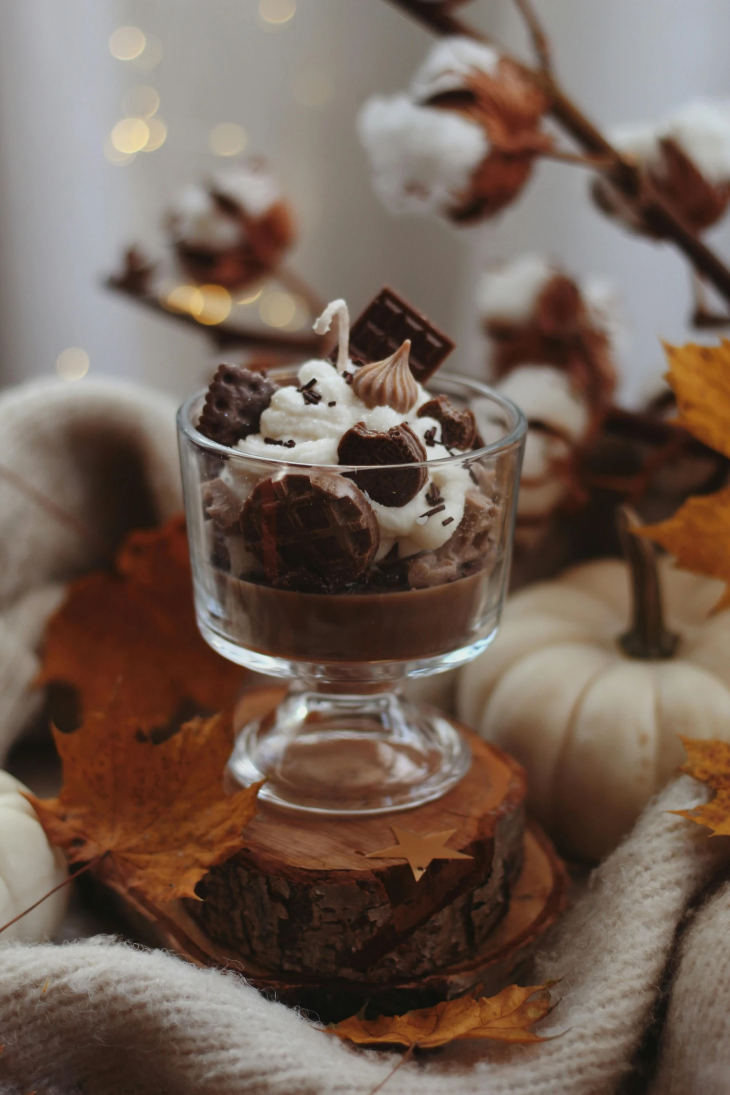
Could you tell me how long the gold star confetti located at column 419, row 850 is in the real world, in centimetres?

Maybe 2.8 centimetres.

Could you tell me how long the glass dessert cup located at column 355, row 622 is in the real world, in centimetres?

Maybe 12.5 centimetres.

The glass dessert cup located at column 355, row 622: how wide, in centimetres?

I'd say 8.3 centimetres.

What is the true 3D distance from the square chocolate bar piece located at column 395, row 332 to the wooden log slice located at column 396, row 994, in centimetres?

Approximately 18.7 centimetres.

